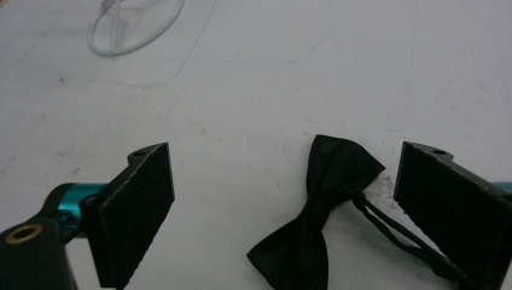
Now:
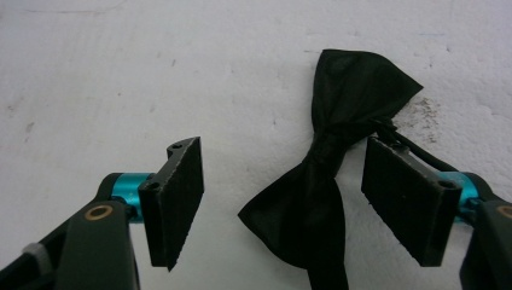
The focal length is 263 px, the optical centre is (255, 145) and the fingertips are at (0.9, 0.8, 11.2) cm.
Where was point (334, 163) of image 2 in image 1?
[321, 220]
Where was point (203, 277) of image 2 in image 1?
out of view
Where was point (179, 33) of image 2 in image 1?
[209, 109]
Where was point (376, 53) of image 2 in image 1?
[354, 142]
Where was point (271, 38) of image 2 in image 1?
[279, 121]
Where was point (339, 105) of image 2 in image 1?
[326, 176]
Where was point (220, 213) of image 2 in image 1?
[231, 254]
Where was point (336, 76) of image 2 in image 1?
[325, 155]
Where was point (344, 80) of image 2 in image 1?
[331, 158]
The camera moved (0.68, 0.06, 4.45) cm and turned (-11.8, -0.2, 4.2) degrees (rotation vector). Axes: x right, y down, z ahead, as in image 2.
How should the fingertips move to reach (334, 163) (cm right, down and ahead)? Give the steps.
Same point in image 1: (321, 220)
Lens distortion: small
With the camera's turn undone = (321, 220) rotated by (11.8, 0.2, -4.2) degrees = (323, 159)
Shift in x = 323 - 334 = -11 px
Pixels from centre = 323 - 255 = 68 px
Depth = (focal length * move right - pixels from centre * move ahead) / shift = (263 * 0.68 - 68 * 4.45) / (-11) = (178.84 - 302.6) / (-11) = -123.76 / (-11) = 11.3 cm
Right of the camera = (x - centre x) * depth / focal length = (334 - 255) * 11.3 / 263 = 3.4 cm
Down from the camera = (y - centre y) * depth / focal length = (163 - 145) * 11.3 / 263 = 0.8 cm
Offset = (right, down, depth) - fingertips = (3.4, 0.8, 11.3) - (0.9, 0.8, 11.2) = (2.5, 0.0, 0.1) cm
Is that point where the fingertips would close? maybe
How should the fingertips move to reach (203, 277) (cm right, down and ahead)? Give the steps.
Same point in image 1: out of view, so can't triangulate
Depth ≈ 13.1 cm
Right of the camera = (x - centre x) * depth / focal length = (203 - 255) * 13.1 / 263 = -2.6 cm
Down from the camera = (y - centre y) * depth / focal length = (277 - 145) * 13.1 / 263 = 6.6 cm
Offset = (right, down, depth) - fingertips = (-2.6, 6.6, 13.1) - (0.9, 0.8, 11.2) = (-3.5, 5.8, 1.9) cm
Is that point where the fingertips would close? no
